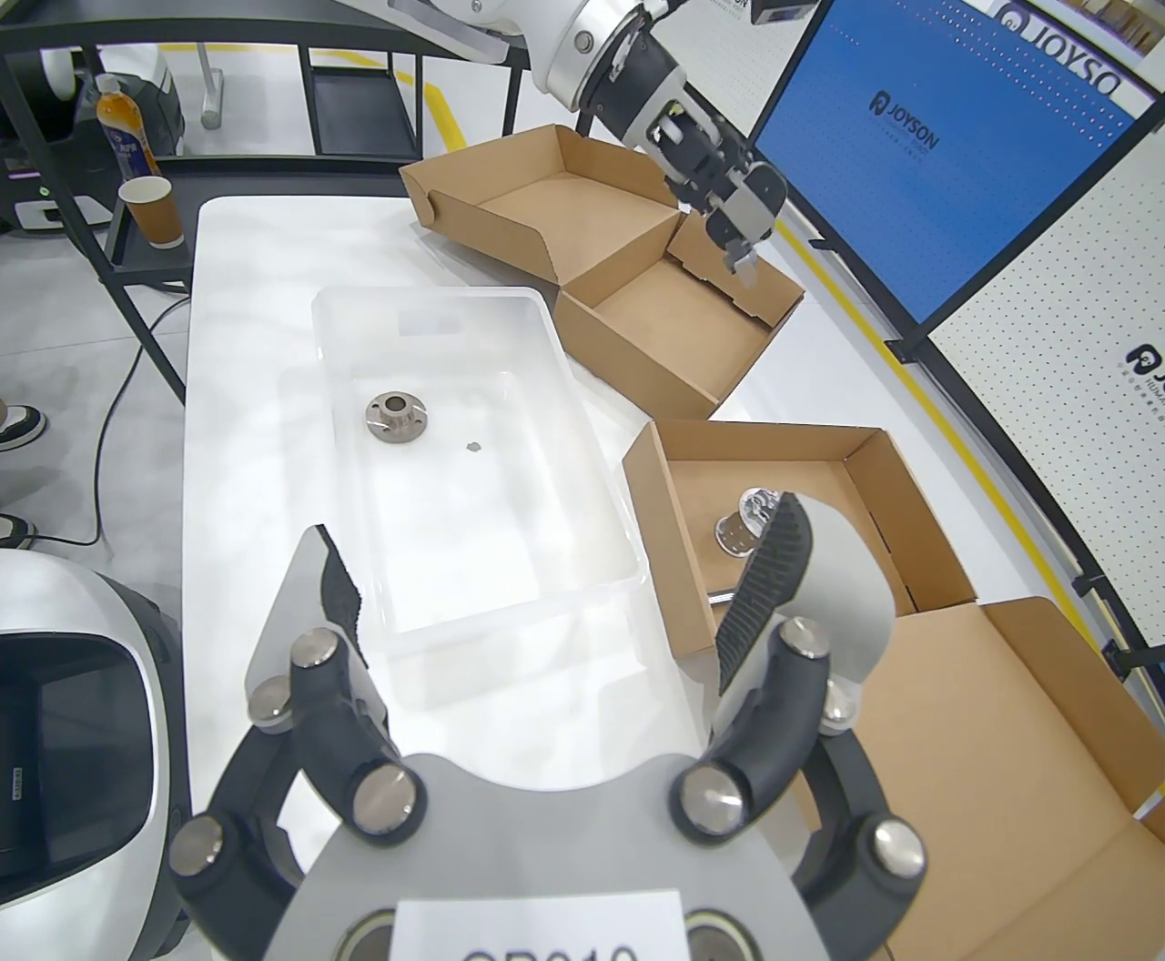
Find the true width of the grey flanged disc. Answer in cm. 5.3 cm
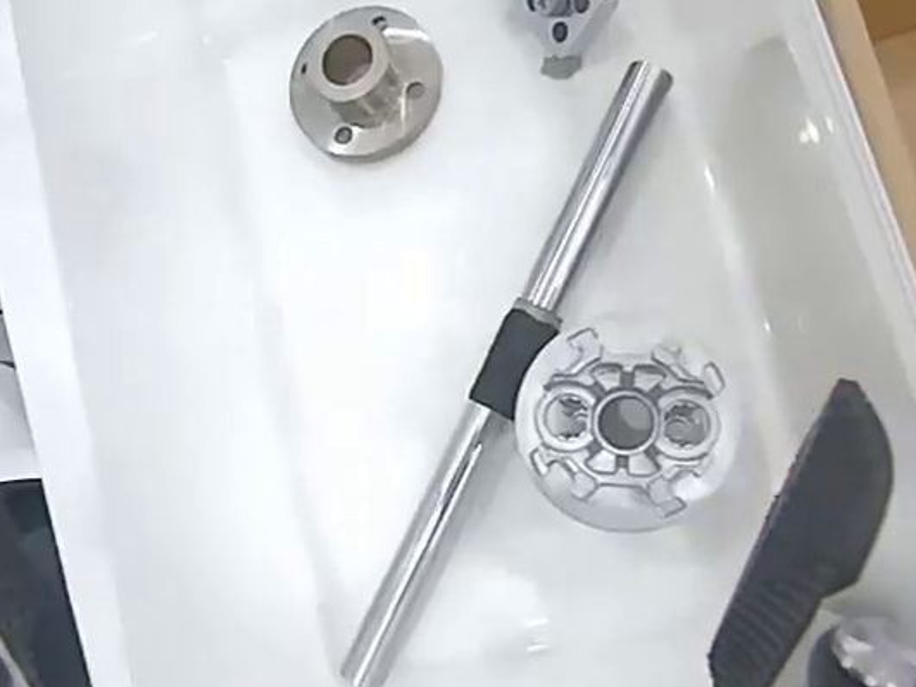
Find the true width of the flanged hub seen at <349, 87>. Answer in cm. 5.7 cm
